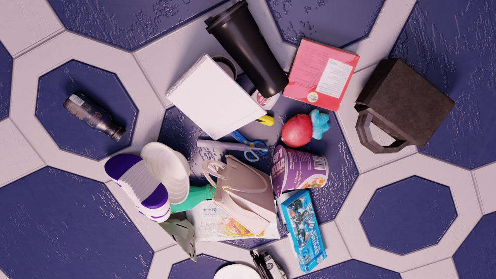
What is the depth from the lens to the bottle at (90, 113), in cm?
90.6
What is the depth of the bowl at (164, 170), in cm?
94.0
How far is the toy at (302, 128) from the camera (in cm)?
90.2
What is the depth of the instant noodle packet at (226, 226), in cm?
102.9
